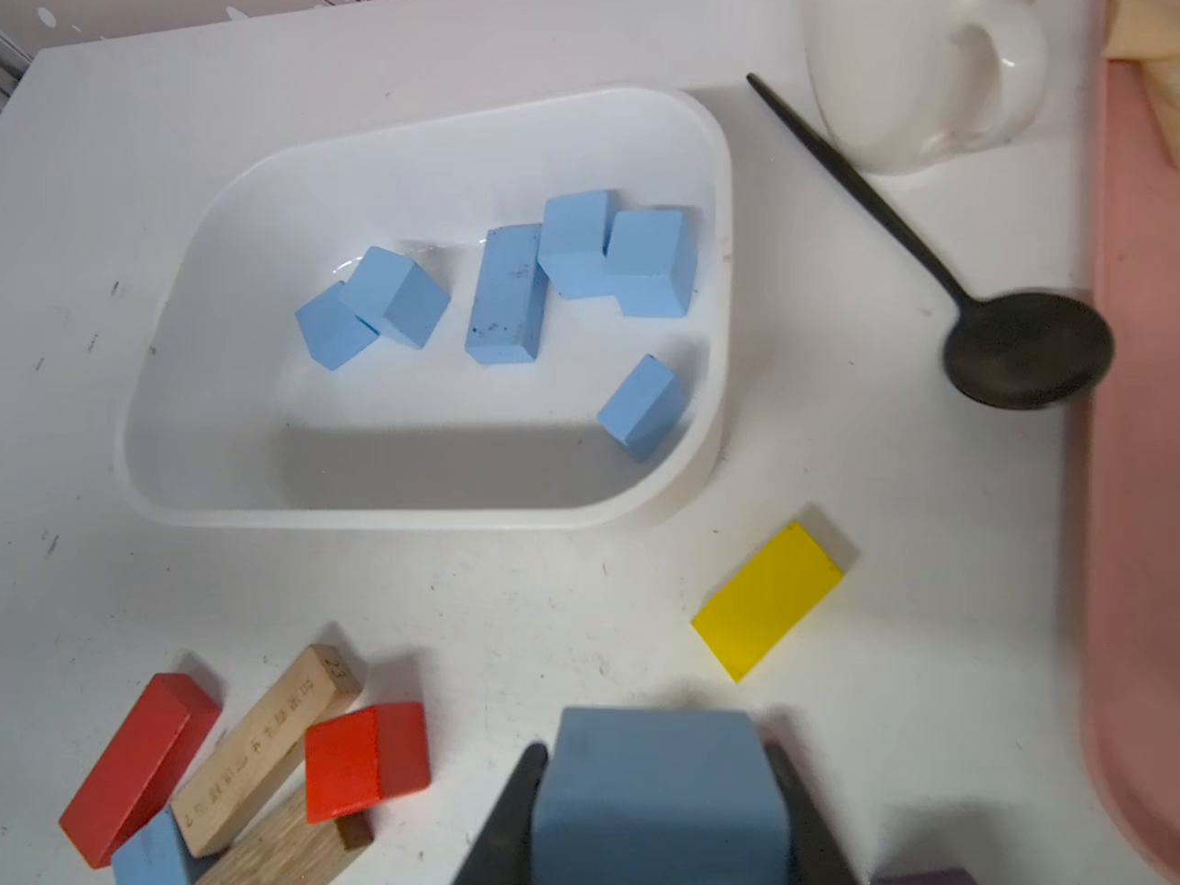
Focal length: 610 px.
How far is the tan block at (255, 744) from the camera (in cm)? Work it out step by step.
Actual size ≈ 2.7 cm
Edges: (236, 727), (287, 772)
Apparent size = √((287 − 236)² + (772 − 727)²) = 68 px
Distance = focal length × actual size ÷ apparent size = 610 × 2.7 ÷ 68 = 24.2 cm
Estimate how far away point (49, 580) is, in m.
0.313
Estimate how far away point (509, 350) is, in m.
0.270
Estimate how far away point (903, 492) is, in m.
0.223
